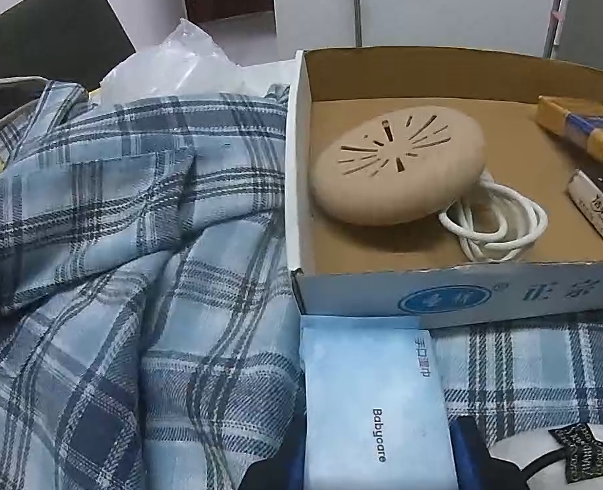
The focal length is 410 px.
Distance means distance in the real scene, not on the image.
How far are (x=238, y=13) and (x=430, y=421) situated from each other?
410.3 centimetres

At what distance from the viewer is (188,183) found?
183 mm

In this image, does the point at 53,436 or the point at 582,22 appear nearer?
the point at 53,436

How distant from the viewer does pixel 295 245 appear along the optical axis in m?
0.123

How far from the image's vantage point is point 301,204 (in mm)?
152

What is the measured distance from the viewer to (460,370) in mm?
130

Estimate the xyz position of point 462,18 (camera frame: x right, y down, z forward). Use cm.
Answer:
(46.5, -76.6, 110.4)

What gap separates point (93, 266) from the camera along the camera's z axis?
164 millimetres

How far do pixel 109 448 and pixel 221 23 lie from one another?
13.336ft

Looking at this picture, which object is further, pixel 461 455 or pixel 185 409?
pixel 185 409

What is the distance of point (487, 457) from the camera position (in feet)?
0.266

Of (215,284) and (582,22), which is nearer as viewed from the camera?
(215,284)

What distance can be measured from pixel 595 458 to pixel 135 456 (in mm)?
143

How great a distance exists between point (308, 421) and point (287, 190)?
78mm

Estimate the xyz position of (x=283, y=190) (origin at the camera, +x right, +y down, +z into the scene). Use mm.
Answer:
(-9, -26, 193)

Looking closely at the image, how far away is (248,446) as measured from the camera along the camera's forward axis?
0.104 m

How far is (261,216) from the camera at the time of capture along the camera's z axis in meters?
0.184
